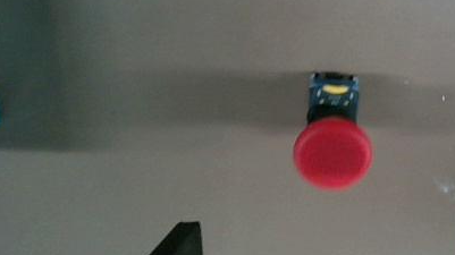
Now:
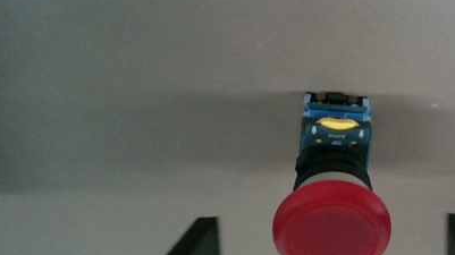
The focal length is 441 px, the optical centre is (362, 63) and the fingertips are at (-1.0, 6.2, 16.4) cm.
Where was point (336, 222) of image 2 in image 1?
[336, 146]
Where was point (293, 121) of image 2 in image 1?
[301, 94]
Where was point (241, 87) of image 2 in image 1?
[263, 68]
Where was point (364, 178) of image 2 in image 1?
[355, 124]
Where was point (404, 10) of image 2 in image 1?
[382, 12]
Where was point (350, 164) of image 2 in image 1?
[344, 116]
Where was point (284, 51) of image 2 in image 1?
[295, 41]
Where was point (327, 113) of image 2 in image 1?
[327, 83]
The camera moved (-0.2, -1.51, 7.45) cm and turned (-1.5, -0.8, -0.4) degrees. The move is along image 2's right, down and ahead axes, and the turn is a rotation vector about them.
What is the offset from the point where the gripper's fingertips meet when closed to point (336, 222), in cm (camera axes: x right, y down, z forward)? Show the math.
In image 1: (336, 146)
Lens distortion: small
With the camera's turn undone = (336, 146) rotated by (1.5, 0.8, 0.4) degrees = (342, 134)
Shift in y = 134 - 222 = -88 px
Pixels from centre = 134 - 63 = 71 px
Depth = (focal length · move down - pixels from centre · move ahead) / shift = (441 · (-1.51) - 71 · 7.45) / (-88) = (-665.91 - 528.95) / (-88) = -1194.86 / (-88) = 13.6 cm
Right of the camera = (x - centre x) · depth / focal length = (336 - 362) · 13.6 / 441 = -0.8 cm
Down from the camera = (y - centre y) · depth / focal length = (222 - 63) · 13.6 / 441 = 4.9 cm
Offset = (right, down, depth) - fingertips = (-0.8, 4.9, 13.6) - (-1.0, 6.2, 16.4) = (0.2, -1.3, -2.8) cm
If I closed now, would that point be between the fingertips? maybe
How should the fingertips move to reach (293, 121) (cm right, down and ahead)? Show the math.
In image 1: (301, 94)
Lens distortion: small
With the camera's turn undone = (301, 94) rotated by (1.5, 0.8, 0.4) degrees = (307, 82)
Shift in y = 82 - 121 = -39 px
Pixels from centre = 82 - 63 = 19 px
Depth = (focal length · move down - pixels from centre · move ahead) / shift = (441 · (-1.51) - 19 · 7.45) / (-39) = (-665.91 - 141.55) / (-39) = -807.46 / (-39) = 20.7 cm
Right of the camera = (x - centre x) · depth / focal length = (293 - 362) · 20.7 / 441 = -3.2 cm
Down from the camera = (y - centre y) · depth / focal length = (121 - 63) · 20.7 / 441 = 2.7 cm
Offset = (right, down, depth) - fingertips = (-3.2, 2.7, 20.7) - (-1.0, 6.2, 16.4) = (-2.2, -3.5, 4.3) cm
If I closed now, would that point be between the fingertips? no
